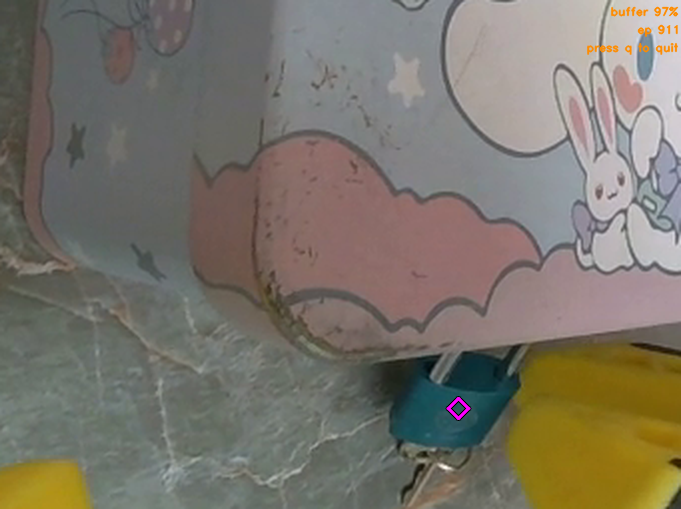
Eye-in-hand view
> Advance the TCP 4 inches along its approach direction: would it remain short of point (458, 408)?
no
